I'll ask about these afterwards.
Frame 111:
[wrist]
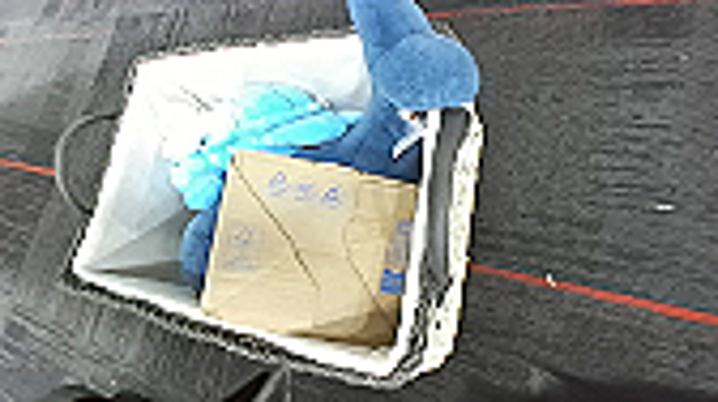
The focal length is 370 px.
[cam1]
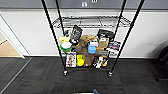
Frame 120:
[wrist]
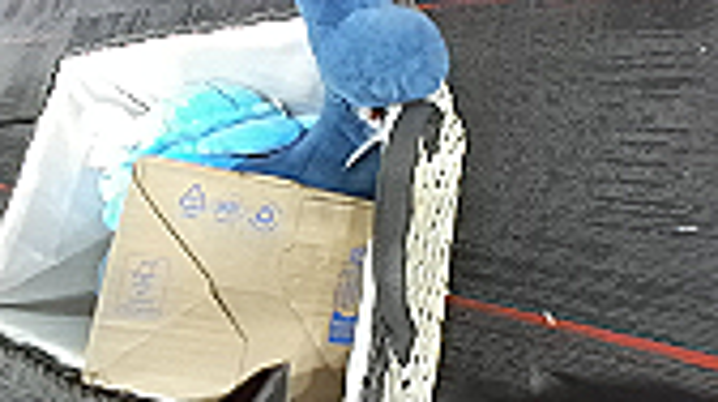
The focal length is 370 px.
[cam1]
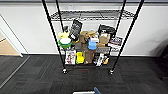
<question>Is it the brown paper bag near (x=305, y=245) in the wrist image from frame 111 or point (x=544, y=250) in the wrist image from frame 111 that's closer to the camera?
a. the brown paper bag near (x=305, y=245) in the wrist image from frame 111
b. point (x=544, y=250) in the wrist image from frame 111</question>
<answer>a</answer>
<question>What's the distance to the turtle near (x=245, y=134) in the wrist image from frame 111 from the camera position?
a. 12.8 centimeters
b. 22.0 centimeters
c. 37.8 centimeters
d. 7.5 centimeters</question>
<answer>c</answer>
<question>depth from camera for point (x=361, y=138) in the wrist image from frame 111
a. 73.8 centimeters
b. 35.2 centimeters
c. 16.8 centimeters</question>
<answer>b</answer>
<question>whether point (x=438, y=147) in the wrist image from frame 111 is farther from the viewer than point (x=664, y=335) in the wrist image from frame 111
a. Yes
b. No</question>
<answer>b</answer>
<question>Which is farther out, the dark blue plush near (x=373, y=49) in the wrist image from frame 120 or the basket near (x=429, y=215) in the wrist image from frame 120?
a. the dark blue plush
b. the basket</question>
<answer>b</answer>
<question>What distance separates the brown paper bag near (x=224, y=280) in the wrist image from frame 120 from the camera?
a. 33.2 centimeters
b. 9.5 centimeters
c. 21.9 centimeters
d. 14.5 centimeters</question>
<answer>c</answer>
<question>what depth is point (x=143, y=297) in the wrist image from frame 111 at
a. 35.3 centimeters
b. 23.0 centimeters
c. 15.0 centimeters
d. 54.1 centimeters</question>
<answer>a</answer>
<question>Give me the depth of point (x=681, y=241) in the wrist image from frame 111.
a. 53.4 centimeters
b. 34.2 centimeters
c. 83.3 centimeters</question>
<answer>b</answer>
